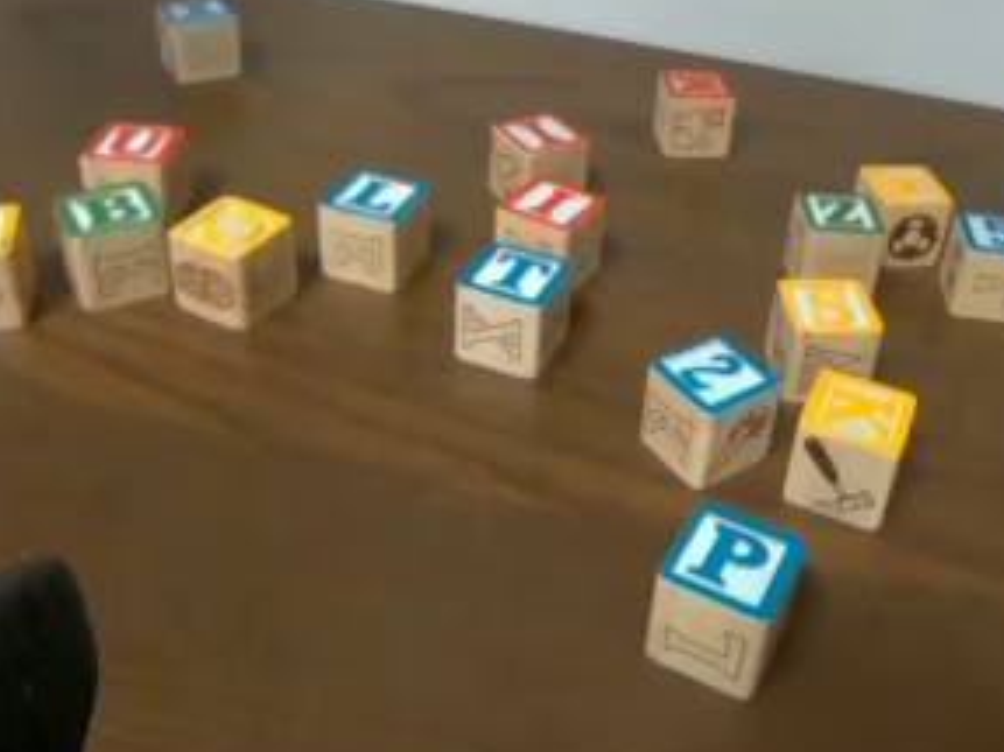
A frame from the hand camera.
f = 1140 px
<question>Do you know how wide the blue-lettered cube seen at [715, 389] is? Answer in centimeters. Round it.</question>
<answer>4 cm.</answer>
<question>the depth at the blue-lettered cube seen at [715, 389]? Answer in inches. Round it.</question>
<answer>13 in.</answer>
